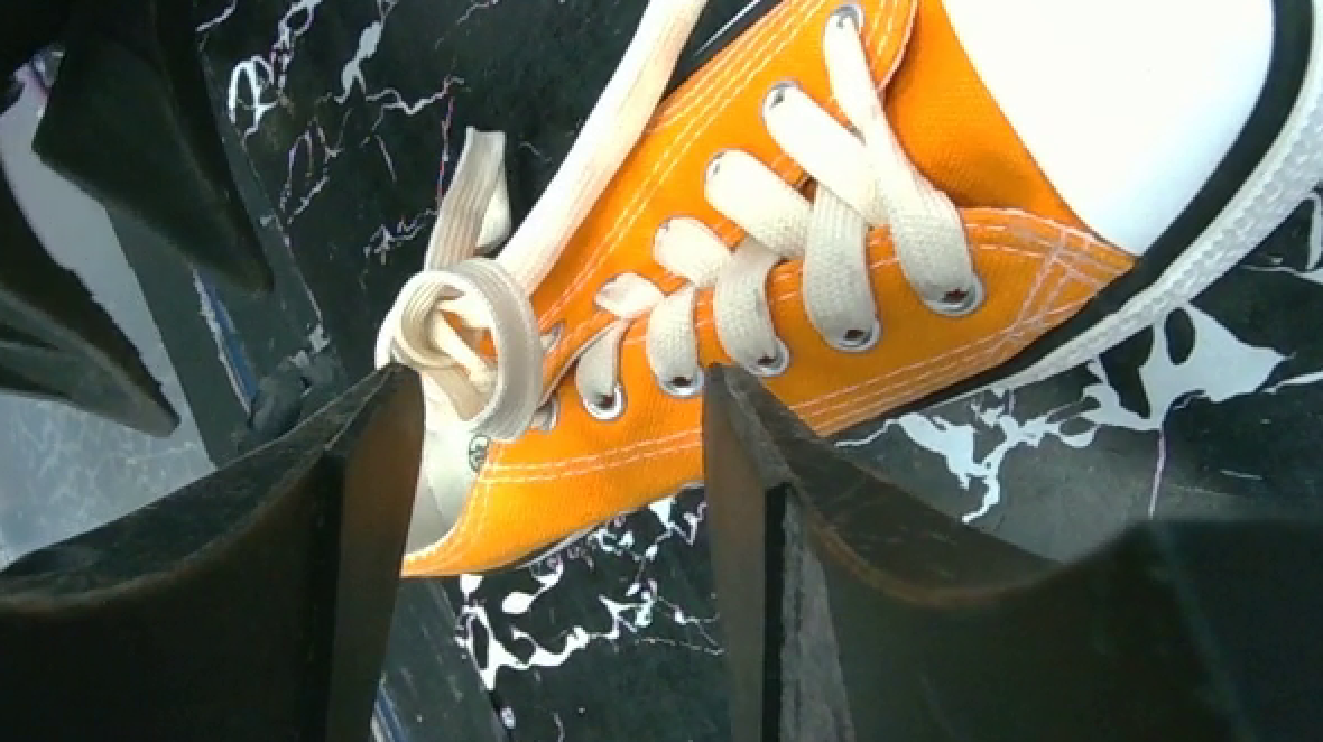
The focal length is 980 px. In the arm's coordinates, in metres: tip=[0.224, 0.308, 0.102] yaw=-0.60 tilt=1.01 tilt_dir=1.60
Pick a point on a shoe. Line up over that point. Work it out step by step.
Shoe: pixel (1037, 86)
Where the gripper would land: (677, 354)
Offset right in the image ≈ 0.056 m
Offset up in the image ≈ 0.044 m
Image right, in the arm's axes = (cos(yaw), sin(yaw)) = (cos(-0.60), sin(-0.60)) = (0.825, -0.565)
Image up, in the arm's axes = (-sin(yaw), cos(yaw)) = (0.565, 0.825)
Move = offset right × image right + offset up × image up = 0.056 × (0.825, -0.565) + 0.044 × (0.565, 0.825) = (0.071, 0.005) m
Goal = tip + move = (0.224, 0.308) + (0.071, 0.005) = (0.295, 0.313) m
Length of the move = √(0.071² + 0.005²) = 0.071 m
Lined up to begin with (within 0.02 m)? 0.071 ≥ 0.02, so no
